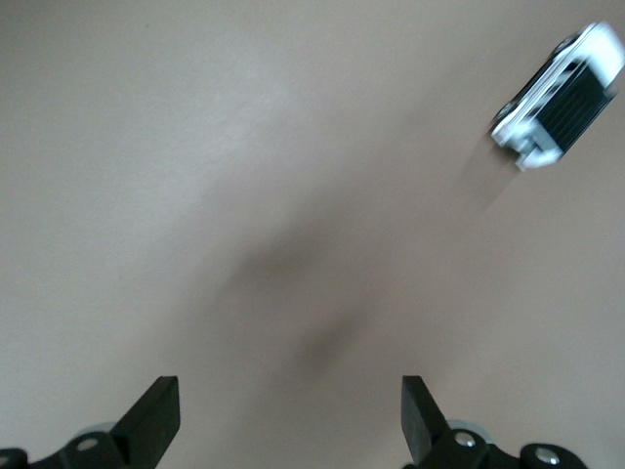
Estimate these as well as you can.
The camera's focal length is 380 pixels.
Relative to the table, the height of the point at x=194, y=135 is 0.0 cm.
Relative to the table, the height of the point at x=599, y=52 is 1.8 cm.
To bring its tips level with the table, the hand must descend 16.7 cm.
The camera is 31.8 cm above the table.
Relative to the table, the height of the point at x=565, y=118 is 2.0 cm.
